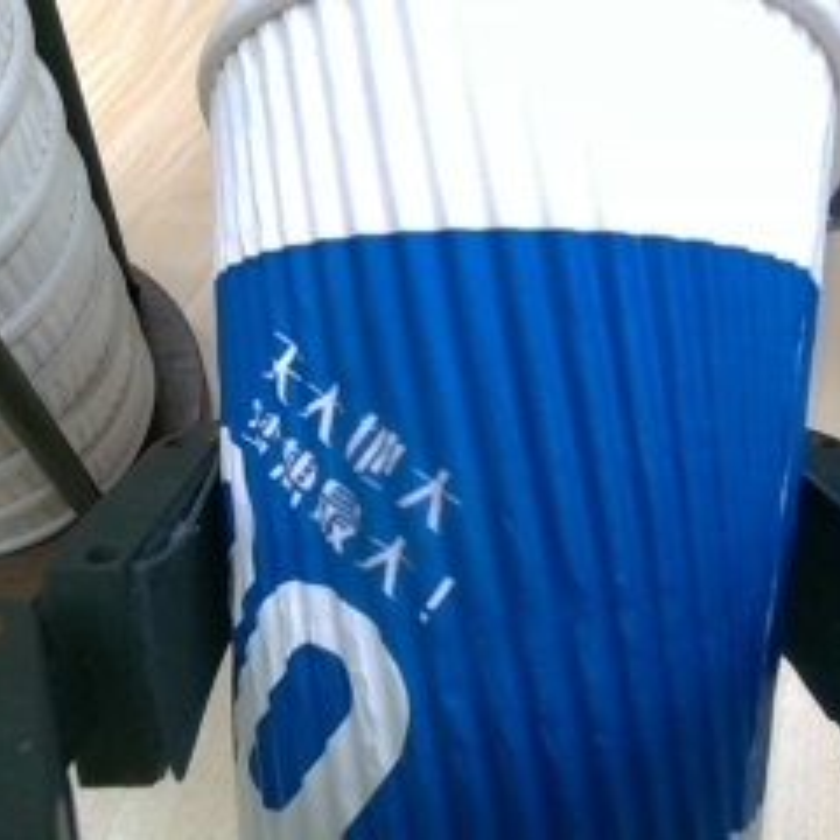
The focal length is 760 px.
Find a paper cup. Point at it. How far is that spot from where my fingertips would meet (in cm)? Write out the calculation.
Where the fingertips would meet: at (486, 470), depth ≈ 11.4 cm
Paper cup: at (519, 180), depth ≈ 5.6 cm
Ahead = object depth − fingertip depth = 5.6 − 11.4 = -5.8 cm
Right of the fingertips ≈ -0.2 cm
Down from the fingertips ≈ -2.5 cm
Distance = √(ahead² + right² + down²) = √((-5.8)² + (-0.2)² + (-2.5)²) = 6.3 cm
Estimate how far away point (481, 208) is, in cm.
5.6
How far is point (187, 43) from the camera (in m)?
0.272
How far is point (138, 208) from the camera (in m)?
0.229
